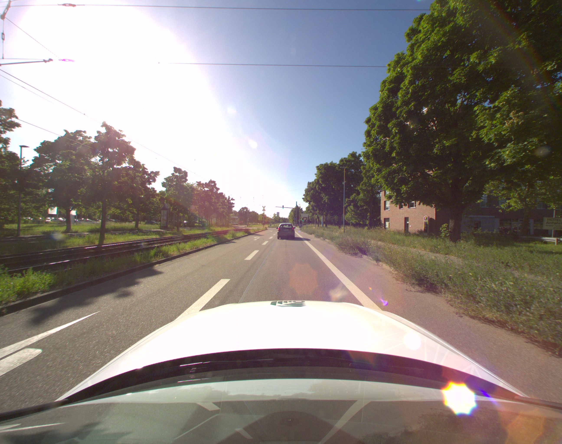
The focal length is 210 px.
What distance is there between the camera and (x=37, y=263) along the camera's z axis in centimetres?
865

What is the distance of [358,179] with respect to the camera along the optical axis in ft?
98.9

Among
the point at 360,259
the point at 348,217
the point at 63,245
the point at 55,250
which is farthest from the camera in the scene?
the point at 348,217

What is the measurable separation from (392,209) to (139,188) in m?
43.0

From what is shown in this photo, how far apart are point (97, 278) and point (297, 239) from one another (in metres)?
14.6

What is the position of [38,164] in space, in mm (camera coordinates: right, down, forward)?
(-27629, -6301, 23621)

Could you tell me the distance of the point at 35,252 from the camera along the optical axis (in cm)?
1055

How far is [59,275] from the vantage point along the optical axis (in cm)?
504

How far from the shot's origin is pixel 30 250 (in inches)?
426

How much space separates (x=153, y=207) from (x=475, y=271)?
4860 centimetres

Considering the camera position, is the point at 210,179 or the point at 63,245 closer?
the point at 63,245

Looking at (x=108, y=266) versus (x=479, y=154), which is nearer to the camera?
(x=108, y=266)

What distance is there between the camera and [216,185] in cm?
3953

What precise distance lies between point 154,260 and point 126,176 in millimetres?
13334

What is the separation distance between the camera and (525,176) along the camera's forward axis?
429 inches

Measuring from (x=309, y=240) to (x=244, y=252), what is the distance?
8.41 metres

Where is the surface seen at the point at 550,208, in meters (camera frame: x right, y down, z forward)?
(20.94, -0.93, 16.59)

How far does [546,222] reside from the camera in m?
17.5

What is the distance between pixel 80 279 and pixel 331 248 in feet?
34.0

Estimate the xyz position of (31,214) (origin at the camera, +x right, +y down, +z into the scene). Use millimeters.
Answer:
(-31144, -736, 25850)

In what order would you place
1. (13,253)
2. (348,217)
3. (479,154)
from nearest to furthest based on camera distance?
(479,154) → (13,253) → (348,217)

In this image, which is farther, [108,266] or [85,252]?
[85,252]

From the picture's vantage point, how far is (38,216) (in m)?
28.4
